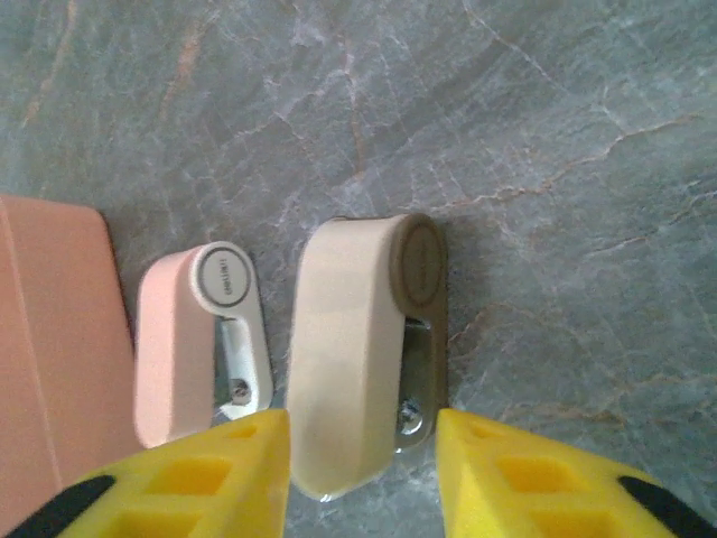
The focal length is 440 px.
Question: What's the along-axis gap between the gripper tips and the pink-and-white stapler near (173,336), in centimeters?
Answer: 4.3

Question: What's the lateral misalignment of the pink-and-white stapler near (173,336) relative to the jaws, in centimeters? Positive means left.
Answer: +5.9

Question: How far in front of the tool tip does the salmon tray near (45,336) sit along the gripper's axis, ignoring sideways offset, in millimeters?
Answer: 84

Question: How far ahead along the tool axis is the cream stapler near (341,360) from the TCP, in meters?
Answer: 0.008

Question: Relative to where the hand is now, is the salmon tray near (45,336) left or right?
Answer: left

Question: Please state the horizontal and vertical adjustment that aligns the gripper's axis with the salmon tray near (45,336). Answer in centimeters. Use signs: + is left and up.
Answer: (+13.6, -3.6)

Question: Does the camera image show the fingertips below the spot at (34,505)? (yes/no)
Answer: No

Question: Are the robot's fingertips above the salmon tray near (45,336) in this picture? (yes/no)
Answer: No

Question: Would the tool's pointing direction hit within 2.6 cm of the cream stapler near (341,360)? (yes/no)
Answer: Yes

